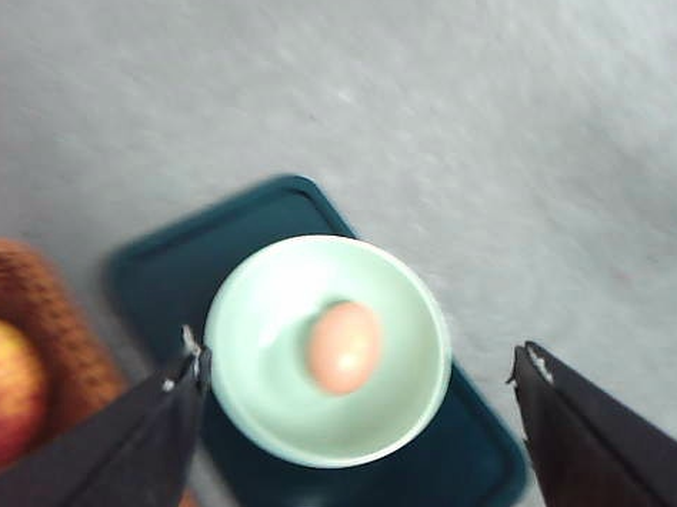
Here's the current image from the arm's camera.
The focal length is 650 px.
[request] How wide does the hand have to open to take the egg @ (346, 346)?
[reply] approximately 1.8 inches
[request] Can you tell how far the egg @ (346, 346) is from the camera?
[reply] approximately 15.8 inches
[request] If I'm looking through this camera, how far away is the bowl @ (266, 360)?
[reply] approximately 16.1 inches
